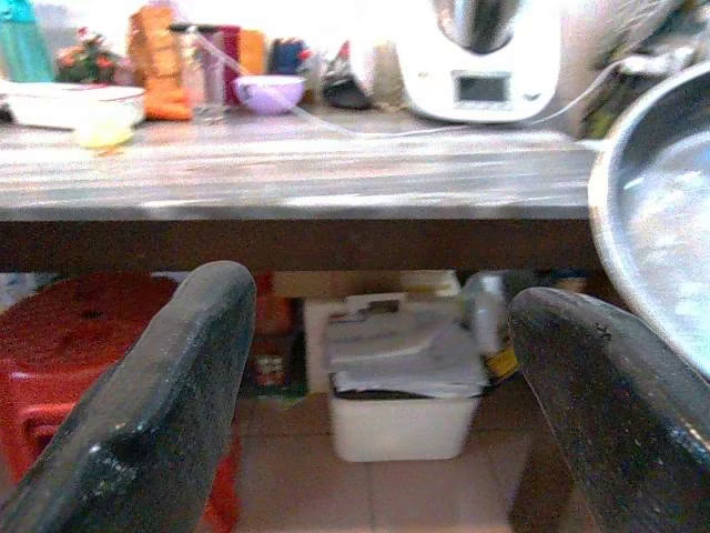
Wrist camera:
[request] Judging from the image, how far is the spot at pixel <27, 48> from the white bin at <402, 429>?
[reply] 1.00 metres.
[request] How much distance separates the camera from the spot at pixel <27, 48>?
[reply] 0.79 metres.
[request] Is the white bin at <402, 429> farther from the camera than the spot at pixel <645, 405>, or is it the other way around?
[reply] The white bin at <402, 429>.
